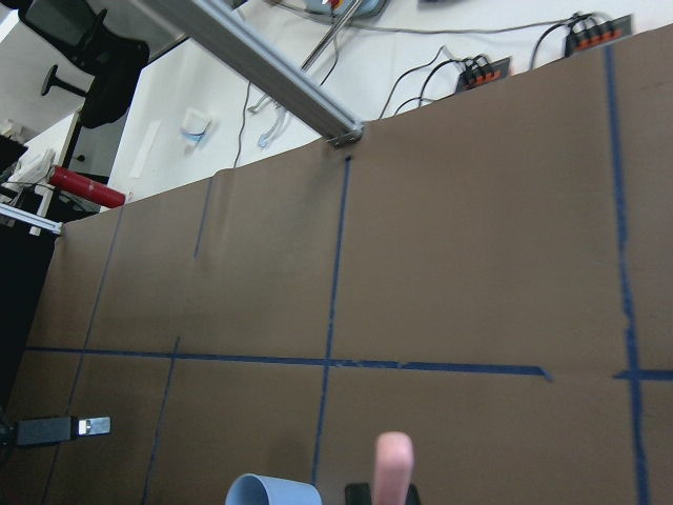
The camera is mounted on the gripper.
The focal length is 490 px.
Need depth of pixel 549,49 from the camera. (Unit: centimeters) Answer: 75.2 centimeters
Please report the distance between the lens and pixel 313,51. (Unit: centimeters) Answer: 116.2 centimeters
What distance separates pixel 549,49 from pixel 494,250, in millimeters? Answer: 366 millimeters
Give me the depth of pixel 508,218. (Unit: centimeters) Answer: 61.3 centimeters
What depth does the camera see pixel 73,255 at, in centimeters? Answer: 145.9 centimeters
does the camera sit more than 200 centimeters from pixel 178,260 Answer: nope
